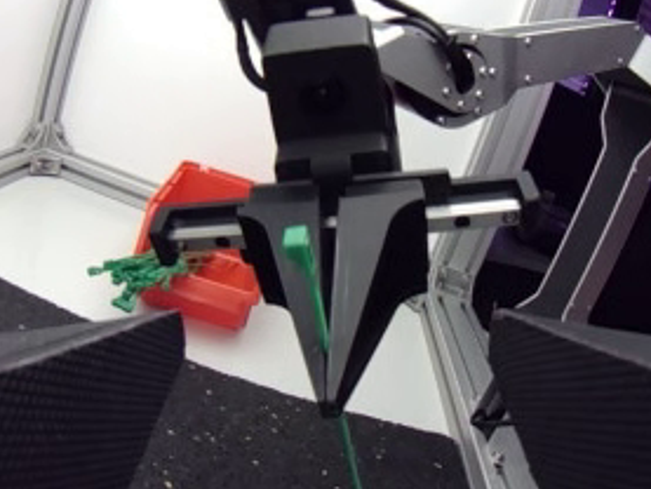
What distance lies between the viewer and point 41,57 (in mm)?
744

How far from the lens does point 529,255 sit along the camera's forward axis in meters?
1.549

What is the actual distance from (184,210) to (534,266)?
1.424 meters

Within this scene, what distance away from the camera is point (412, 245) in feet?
0.658

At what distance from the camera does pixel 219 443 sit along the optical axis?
1.380 ft

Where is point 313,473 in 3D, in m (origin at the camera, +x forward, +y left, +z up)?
(0.426, 0.010, -0.196)

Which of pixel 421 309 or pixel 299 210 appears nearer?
pixel 299 210

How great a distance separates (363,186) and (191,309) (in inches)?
16.67

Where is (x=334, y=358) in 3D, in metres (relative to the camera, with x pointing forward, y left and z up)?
(0.157, -0.003, -0.034)

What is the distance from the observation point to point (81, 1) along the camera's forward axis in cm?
72.9

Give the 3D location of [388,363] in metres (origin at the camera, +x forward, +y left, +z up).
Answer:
(0.664, -0.080, -0.152)

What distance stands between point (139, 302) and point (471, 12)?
0.629 meters

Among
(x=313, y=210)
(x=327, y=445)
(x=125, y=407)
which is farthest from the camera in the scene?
(x=327, y=445)

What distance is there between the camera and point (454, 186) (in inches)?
8.46

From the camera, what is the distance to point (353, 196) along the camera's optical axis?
20.3cm

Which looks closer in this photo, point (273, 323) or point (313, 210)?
point (313, 210)

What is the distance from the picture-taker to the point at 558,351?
0.229 ft

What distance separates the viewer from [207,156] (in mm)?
839

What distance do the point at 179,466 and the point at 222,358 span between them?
0.181m

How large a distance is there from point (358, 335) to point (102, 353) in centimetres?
10.6

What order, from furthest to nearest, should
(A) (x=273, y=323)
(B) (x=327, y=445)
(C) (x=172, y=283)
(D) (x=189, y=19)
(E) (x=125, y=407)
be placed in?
1. (D) (x=189, y=19)
2. (A) (x=273, y=323)
3. (C) (x=172, y=283)
4. (B) (x=327, y=445)
5. (E) (x=125, y=407)

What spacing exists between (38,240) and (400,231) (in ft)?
1.904

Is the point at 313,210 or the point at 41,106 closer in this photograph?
the point at 313,210
